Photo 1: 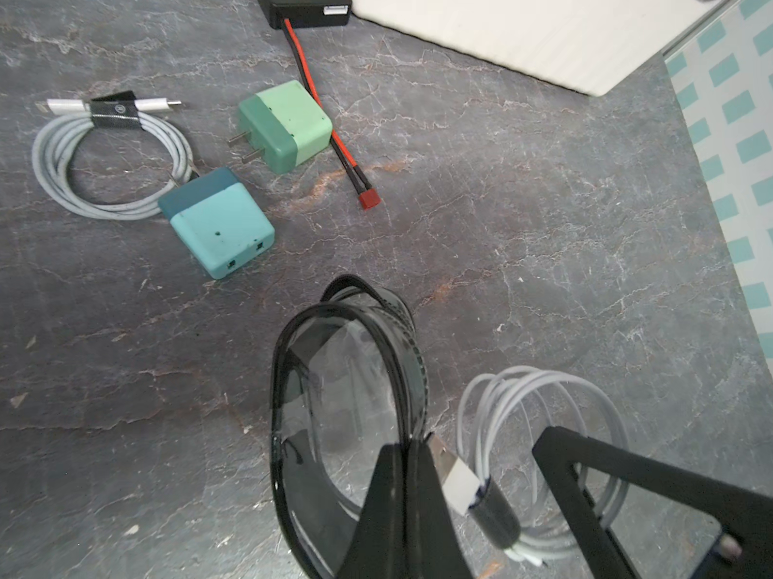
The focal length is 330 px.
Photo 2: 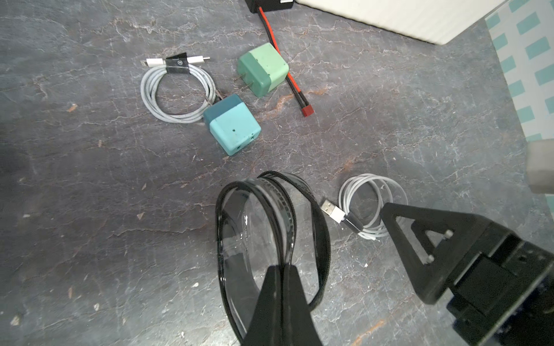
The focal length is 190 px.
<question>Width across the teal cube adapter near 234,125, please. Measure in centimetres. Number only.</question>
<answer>4.4</answer>
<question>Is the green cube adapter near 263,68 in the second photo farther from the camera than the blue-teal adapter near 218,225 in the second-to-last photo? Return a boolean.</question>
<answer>True</answer>
